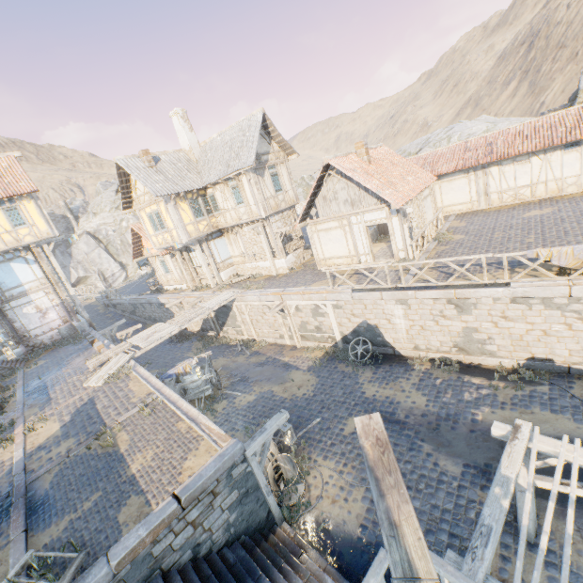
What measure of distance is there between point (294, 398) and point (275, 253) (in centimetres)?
1042

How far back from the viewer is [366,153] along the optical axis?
16.2 metres

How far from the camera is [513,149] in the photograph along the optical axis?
18.0 m

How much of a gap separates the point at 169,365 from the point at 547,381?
2005cm

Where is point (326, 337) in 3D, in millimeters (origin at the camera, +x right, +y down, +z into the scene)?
(1899, 2442, 16172)

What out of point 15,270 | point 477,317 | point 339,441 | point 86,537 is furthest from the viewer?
point 15,270

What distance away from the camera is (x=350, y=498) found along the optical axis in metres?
8.61

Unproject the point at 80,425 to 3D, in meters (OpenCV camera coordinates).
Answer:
(-7.25, 4.60, 10.41)

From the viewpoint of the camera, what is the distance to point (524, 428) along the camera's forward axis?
571cm

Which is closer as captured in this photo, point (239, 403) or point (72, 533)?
point (72, 533)

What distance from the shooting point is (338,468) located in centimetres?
958

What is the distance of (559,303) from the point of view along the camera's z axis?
9560 millimetres

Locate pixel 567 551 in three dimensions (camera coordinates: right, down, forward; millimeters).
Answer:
(3687, 3470, 3987)

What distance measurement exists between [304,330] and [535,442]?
12.1 m

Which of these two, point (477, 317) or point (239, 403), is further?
point (239, 403)

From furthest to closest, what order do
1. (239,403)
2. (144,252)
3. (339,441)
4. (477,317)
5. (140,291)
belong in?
(140,291) → (144,252) → (239,403) → (477,317) → (339,441)

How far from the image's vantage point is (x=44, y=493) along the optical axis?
789 cm

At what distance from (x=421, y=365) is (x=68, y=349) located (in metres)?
21.2

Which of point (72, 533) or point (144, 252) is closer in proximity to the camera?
point (72, 533)

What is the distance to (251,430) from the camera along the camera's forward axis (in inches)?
488

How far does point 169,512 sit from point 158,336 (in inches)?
424

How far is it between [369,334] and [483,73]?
9622cm

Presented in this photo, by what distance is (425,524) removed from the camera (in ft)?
24.5
